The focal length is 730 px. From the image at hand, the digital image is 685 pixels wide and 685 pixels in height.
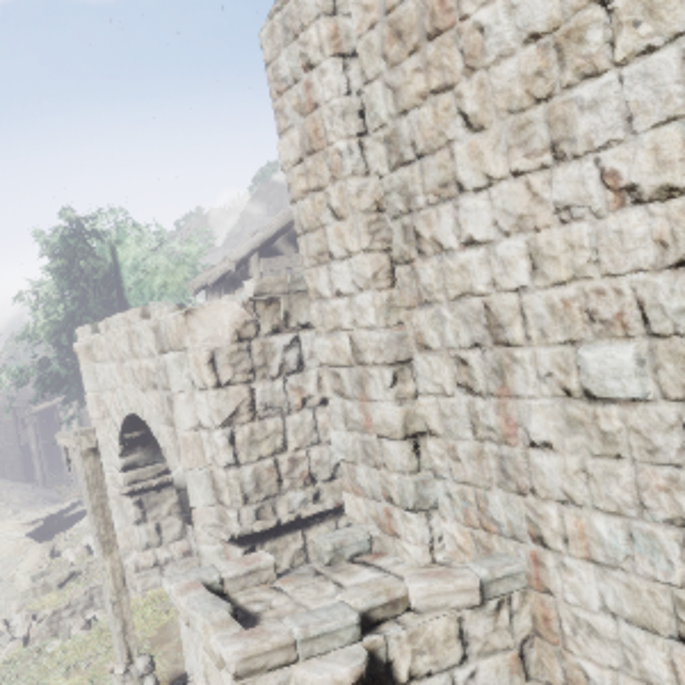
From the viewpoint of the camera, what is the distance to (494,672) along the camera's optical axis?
242 inches

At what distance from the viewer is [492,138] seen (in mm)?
5890

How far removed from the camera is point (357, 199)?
278 inches

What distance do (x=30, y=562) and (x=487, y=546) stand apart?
19333 mm

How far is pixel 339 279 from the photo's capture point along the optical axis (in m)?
7.53

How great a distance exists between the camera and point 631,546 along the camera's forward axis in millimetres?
5370

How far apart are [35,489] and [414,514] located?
36.7 m

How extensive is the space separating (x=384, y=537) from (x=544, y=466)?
2314 millimetres

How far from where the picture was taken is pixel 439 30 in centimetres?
617

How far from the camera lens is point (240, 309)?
11.3m

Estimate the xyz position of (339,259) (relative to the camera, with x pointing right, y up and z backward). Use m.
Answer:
(-0.09, 0.79, -7.47)

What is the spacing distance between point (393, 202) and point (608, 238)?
235cm

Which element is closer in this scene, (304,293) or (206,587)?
(206,587)

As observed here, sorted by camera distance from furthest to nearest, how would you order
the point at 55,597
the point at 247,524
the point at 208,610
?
the point at 55,597 > the point at 247,524 > the point at 208,610

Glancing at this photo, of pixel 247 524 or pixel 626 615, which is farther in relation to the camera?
pixel 247 524

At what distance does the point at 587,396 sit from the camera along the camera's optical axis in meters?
5.41

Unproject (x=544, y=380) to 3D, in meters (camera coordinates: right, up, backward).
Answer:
(1.47, -0.32, -5.81)

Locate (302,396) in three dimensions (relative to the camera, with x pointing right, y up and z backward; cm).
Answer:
(-71, -91, -1178)

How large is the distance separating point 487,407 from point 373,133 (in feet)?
9.06

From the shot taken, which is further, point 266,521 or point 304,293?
point 304,293

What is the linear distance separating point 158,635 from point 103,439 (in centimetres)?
480

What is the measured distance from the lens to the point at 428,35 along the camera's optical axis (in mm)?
6290

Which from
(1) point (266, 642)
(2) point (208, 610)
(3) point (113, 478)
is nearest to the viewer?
(1) point (266, 642)
